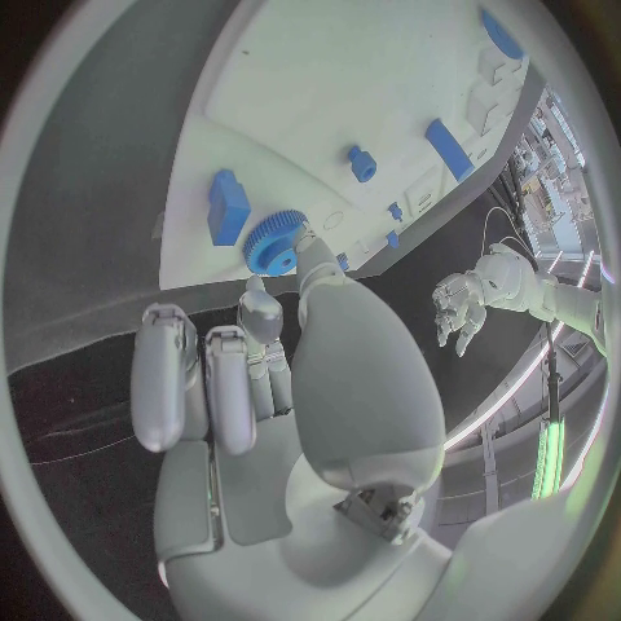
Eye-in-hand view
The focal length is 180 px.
The camera sees point [274, 158] at a depth of 7.9 cm.
Between point [343, 256] and point [190, 229], the distance is 21.1 cm.
The camera is separated from point [281, 142] by 6.2 cm.
The offset in depth of point [343, 256] relative to point [339, 161] is 17.0 cm.
